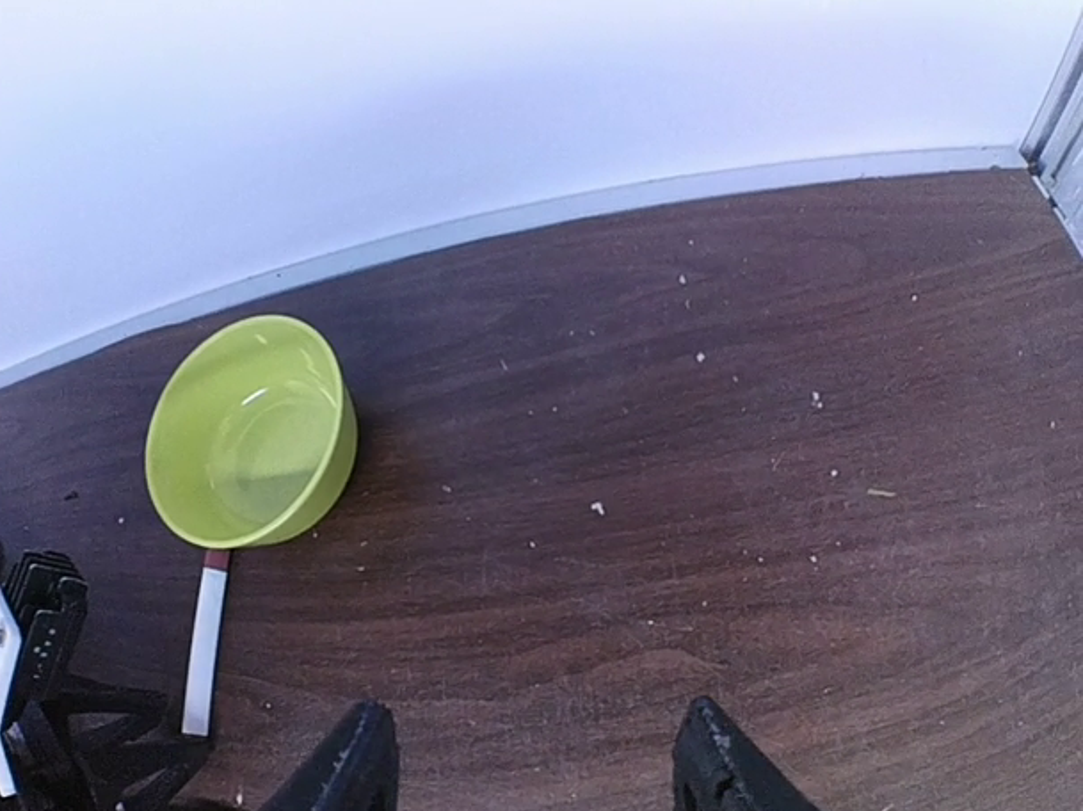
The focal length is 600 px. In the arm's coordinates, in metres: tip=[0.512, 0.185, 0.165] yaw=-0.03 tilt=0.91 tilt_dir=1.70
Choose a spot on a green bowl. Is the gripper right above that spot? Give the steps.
Green bowl: pixel (251, 441)
Where the gripper would land: (607, 708)
Gap right in the image ~ -0.174 m
Gap up in the image ~ 0.126 m
Image right, in the arm's axes = (cos(yaw), sin(yaw)) = (cos(-0.03), sin(-0.03)) = (1.000, -0.030)
Image up, in the arm's axes = (-sin(yaw), cos(yaw)) = (0.030, 1.000)
Move = gap right * image right + gap up * image up = -0.174 * (1.000, -0.030) + 0.126 * (0.030, 1.000) = (-0.170, 0.131) m
Goal = tip + move = (0.512, 0.185) + (-0.170, 0.131) = (0.342, 0.316) m
Distance to move = sqrt((-0.170)**2 + 0.131**2) = 0.215 m
Lined up (within 0.02 m)? 0.215 >= 0.02, so no
